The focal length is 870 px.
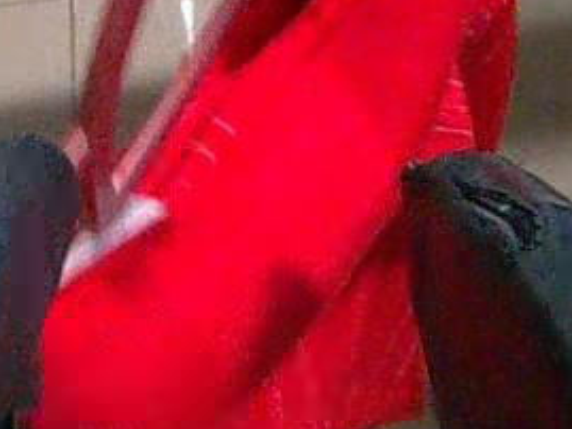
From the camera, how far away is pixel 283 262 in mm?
141

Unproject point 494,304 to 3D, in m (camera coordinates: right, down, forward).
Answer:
(0.018, 0.008, 0.082)

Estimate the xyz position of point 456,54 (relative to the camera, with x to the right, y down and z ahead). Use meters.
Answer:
(0.037, -0.035, 0.192)

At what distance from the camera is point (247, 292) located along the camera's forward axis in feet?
0.446

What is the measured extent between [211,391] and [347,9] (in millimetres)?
79

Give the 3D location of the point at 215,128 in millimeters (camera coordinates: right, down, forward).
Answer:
(-13, -15, 150)

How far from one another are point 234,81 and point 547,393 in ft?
0.324

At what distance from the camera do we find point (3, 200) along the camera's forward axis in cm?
7.8

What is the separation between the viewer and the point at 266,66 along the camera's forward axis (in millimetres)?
159

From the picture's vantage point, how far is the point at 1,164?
8.6 centimetres

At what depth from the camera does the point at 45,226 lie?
8.6 centimetres

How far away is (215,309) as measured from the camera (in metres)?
0.132

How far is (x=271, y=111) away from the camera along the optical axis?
0.154 m

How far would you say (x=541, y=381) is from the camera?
7.4 centimetres
